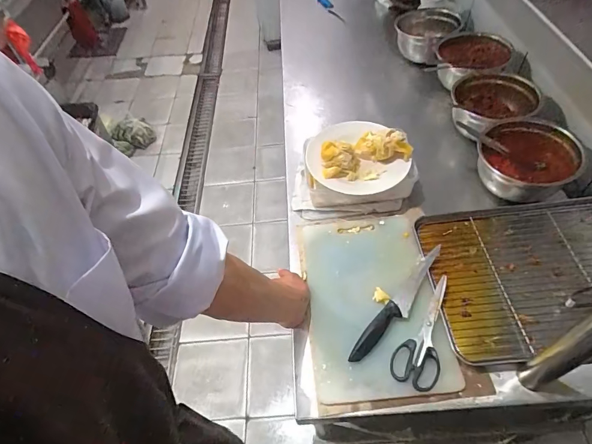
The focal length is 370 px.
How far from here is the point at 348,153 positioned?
2.513 feet

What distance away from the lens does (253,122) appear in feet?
8.151

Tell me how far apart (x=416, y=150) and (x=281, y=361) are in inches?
37.27

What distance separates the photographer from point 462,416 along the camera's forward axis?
32.03 inches

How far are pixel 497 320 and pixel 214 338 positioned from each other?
1195 mm

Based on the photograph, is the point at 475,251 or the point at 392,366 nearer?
the point at 392,366

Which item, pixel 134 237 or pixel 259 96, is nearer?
pixel 134 237

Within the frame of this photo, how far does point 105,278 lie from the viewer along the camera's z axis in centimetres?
26.5

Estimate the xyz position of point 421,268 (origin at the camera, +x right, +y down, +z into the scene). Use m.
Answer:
(0.237, 0.088, 0.693)

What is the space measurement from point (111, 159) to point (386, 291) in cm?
52.3

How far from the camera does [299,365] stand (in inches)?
25.08

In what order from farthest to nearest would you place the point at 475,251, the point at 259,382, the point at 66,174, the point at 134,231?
the point at 259,382
the point at 475,251
the point at 134,231
the point at 66,174

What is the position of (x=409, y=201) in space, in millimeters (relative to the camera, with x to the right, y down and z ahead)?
(250, -44, 808)

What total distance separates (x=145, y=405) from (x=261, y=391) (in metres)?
1.206

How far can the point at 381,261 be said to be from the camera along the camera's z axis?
0.720 meters

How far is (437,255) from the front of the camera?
714 millimetres

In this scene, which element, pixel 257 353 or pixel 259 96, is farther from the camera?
pixel 259 96

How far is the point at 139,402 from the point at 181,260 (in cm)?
12.4

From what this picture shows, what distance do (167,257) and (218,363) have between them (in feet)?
4.222

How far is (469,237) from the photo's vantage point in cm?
73.4

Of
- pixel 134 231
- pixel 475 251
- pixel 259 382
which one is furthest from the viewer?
pixel 259 382

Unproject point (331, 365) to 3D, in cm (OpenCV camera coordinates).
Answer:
(6.0, 24.1, 61.5)

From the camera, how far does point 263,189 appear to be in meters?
2.110
